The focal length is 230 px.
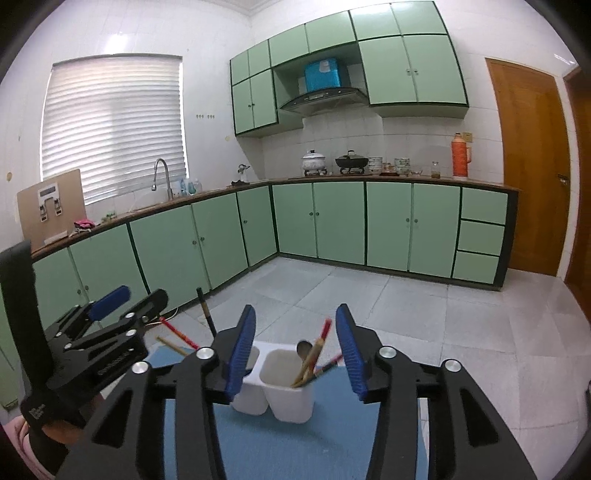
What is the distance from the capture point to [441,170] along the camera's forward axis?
65.24 inches

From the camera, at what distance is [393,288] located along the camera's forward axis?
1554 millimetres

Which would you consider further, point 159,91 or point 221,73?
point 221,73

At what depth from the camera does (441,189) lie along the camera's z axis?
128.9cm

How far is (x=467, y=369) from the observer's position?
2.452 ft

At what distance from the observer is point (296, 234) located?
2178 mm

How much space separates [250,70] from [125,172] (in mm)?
1671

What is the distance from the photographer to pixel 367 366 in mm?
80

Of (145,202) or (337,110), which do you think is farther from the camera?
(337,110)

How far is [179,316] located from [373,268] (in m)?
1.587

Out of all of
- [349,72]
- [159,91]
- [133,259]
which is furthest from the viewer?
[349,72]

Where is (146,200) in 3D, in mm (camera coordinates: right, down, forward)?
(-1294, -439, 1622)

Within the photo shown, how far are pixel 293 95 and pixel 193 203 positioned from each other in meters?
1.633

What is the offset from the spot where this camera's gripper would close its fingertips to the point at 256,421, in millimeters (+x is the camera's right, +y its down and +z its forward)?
(-67, 251, 170)

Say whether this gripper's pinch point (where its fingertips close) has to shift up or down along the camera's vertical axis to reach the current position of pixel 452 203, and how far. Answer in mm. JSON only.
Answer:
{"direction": "up", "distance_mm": 369}

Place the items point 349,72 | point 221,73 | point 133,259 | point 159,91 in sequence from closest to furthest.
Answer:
point 133,259
point 159,91
point 349,72
point 221,73

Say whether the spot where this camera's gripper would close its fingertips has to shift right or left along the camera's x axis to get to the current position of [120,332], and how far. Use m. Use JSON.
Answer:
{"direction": "left", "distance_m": 0.124}

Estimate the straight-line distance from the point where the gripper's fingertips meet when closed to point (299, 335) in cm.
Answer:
118.2

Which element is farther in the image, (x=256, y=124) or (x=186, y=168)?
(x=256, y=124)

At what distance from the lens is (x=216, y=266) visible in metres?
1.720

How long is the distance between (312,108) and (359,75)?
633 millimetres

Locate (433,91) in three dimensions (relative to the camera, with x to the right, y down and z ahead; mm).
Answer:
(993, -1154, 1098)

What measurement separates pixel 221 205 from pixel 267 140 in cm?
141.1

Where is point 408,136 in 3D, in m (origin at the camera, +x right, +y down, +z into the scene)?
(1.047, -1.065, 1.718)

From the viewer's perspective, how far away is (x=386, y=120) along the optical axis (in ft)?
5.809

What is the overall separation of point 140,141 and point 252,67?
4.606 feet

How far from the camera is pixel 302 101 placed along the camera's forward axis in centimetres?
171.8
